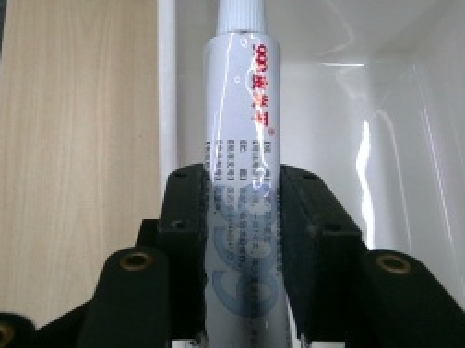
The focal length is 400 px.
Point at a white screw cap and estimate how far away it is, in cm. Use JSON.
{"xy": [240, 10], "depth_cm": 11.5}
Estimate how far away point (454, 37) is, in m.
0.248
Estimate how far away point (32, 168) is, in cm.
28.9
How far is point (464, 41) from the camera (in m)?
0.242
